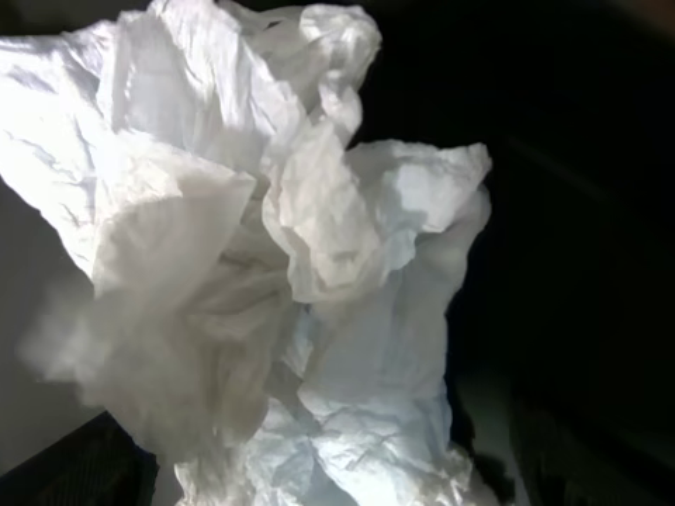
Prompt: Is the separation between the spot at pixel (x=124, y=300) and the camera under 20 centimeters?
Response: yep

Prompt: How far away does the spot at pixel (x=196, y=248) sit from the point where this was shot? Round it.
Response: Depth: 8 centimeters.

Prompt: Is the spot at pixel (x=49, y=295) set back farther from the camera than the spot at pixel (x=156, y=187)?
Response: yep

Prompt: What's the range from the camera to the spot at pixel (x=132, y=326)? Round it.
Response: Its depth is about 7 centimeters.

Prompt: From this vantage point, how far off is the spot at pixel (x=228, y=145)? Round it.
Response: Somewhere near 8 centimeters.

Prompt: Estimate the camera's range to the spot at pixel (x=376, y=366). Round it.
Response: Close to 8 centimeters.

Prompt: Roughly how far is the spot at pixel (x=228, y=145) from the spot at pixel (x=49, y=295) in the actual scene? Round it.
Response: ~6 centimeters

